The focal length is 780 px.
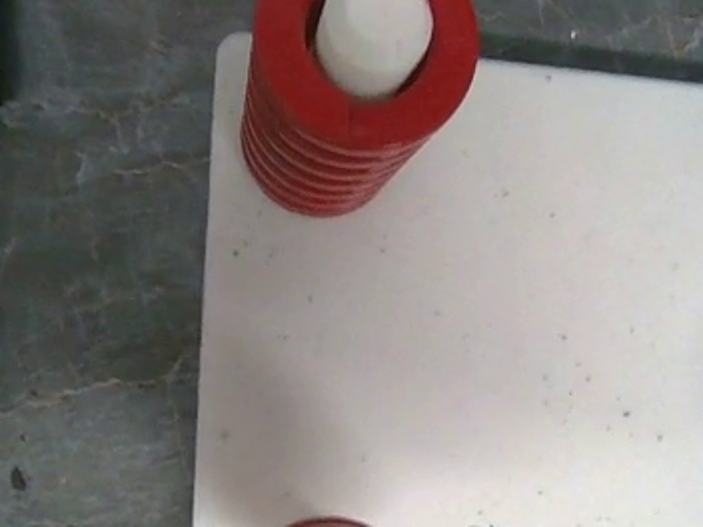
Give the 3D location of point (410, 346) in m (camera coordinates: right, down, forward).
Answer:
(0.013, 0.016, 0.152)

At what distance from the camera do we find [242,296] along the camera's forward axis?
0.489ft

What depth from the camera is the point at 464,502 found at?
150mm

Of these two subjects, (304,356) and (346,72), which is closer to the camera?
(346,72)

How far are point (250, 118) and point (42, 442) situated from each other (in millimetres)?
78

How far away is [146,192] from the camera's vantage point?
6.44 inches

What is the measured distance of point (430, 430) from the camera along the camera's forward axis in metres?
0.151

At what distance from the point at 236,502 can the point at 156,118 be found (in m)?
0.079

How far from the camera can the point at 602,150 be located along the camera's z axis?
163 millimetres

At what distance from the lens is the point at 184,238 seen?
16.3 cm

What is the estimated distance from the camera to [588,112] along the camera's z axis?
6.45 inches

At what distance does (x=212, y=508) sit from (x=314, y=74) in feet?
0.276

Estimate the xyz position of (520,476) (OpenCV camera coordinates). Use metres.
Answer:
(0.035, 0.042, 0.153)

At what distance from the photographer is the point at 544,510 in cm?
15.3

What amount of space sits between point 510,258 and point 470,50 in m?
0.063

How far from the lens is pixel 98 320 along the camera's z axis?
0.159 metres

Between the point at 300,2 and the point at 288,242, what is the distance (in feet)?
0.190

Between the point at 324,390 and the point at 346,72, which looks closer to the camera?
the point at 346,72

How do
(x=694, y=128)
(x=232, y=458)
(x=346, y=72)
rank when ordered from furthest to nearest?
1. (x=694, y=128)
2. (x=232, y=458)
3. (x=346, y=72)

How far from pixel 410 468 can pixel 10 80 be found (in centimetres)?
11.1

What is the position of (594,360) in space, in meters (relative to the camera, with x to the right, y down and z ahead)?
(0.050, 0.020, 0.158)

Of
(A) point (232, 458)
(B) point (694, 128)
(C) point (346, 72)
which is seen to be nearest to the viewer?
(C) point (346, 72)

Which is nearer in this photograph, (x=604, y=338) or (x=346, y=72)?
(x=346, y=72)
